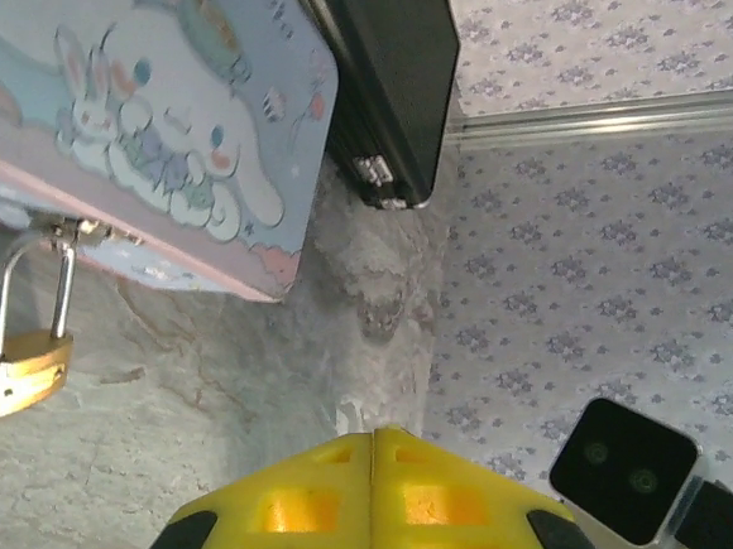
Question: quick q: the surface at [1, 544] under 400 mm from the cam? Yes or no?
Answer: Yes.

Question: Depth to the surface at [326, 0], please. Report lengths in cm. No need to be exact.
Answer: ~27 cm.

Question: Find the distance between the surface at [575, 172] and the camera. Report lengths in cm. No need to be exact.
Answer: ~78 cm.

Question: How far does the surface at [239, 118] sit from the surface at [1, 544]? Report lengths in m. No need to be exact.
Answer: ~0.18 m.

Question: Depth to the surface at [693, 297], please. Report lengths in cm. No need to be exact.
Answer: ~66 cm.

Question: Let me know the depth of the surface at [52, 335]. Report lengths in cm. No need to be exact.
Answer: ~18 cm.

